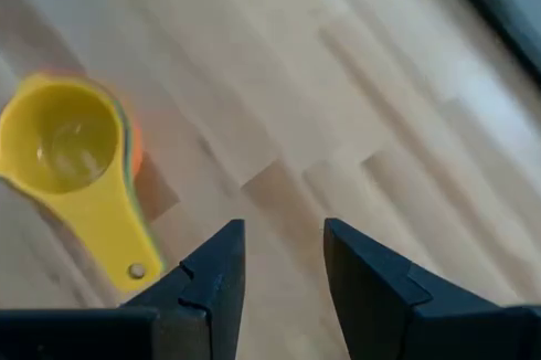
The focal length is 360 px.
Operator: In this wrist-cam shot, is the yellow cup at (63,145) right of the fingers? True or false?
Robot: false
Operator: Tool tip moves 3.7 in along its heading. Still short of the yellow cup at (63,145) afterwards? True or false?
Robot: true
